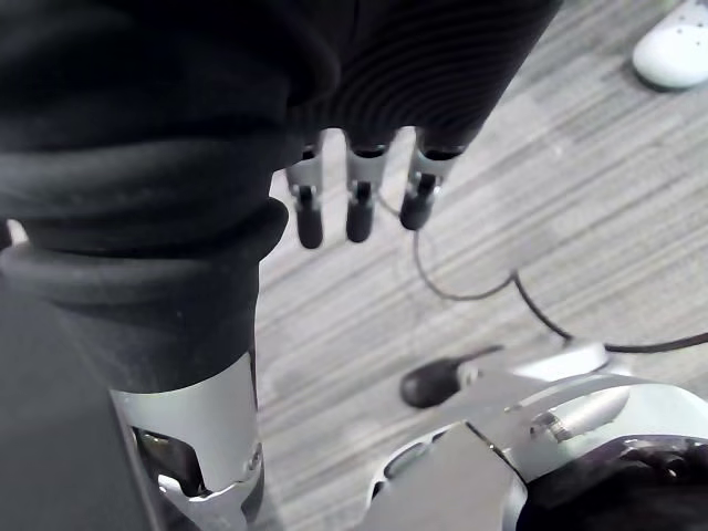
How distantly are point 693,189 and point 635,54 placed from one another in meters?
0.232

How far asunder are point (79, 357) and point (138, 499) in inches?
7.42

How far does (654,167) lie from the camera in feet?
1.592

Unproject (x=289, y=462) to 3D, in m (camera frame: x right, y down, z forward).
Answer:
(-0.097, 0.320, 0.581)

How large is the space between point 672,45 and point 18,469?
3.263 ft

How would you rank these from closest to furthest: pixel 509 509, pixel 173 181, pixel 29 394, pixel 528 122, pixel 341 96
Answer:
pixel 173 181 → pixel 341 96 → pixel 509 509 → pixel 29 394 → pixel 528 122

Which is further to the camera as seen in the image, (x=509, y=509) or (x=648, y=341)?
(x=648, y=341)

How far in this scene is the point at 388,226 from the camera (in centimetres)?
58.8

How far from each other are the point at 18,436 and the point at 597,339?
0.705m

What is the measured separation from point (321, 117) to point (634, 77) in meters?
0.689

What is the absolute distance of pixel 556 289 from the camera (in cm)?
50.1

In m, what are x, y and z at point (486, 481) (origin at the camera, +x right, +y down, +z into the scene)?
(0.057, 0.083, 0.136)

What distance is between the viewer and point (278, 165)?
0.055m

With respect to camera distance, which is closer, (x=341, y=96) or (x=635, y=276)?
(x=341, y=96)

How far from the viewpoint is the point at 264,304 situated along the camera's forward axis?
0.635 metres

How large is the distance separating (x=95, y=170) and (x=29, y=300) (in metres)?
0.507

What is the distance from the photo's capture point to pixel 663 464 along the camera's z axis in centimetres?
12.9

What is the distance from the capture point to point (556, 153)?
20.73 inches

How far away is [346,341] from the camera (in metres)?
0.581

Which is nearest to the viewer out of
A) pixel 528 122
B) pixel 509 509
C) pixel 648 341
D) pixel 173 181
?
pixel 173 181

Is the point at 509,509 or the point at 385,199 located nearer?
the point at 509,509

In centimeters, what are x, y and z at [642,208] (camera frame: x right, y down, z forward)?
(43.2, -10.2, 48.3)

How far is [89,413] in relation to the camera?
0.396m
